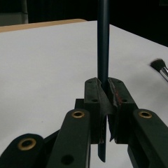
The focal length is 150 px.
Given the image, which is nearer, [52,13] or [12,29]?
[12,29]

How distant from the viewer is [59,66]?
277 mm

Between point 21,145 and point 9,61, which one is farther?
point 9,61

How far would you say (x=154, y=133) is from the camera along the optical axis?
5.7 cm

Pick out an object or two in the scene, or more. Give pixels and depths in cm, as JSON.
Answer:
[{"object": "shaft", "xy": [102, 42], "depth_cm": 8.5}]

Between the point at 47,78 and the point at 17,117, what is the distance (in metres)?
0.09

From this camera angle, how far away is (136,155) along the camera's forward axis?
0.07 m

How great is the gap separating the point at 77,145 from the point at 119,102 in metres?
0.03

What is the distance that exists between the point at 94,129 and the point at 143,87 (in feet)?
0.70

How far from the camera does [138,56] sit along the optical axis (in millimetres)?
368

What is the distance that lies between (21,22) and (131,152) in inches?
72.63

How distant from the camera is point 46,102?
0.656 feet

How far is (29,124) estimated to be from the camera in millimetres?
169

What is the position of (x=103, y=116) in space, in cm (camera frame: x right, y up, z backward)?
(1.0, -1.7, -7.8)

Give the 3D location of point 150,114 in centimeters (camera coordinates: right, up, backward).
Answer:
(3.0, -1.4, -6.9)

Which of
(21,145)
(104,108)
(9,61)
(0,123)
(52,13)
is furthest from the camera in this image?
(52,13)

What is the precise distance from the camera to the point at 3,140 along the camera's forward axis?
150 mm

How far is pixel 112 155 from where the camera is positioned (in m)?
0.15
